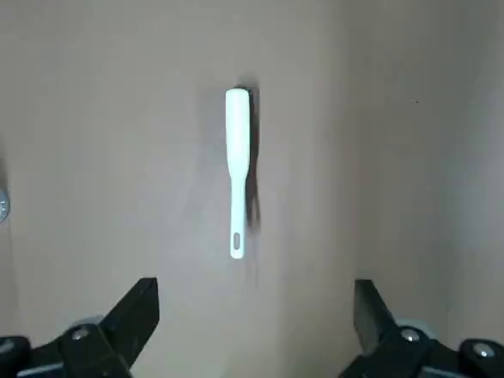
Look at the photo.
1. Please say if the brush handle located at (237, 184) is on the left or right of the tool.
left
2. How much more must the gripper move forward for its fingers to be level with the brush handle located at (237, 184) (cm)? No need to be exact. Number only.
40
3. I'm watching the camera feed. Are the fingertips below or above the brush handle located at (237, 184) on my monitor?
below
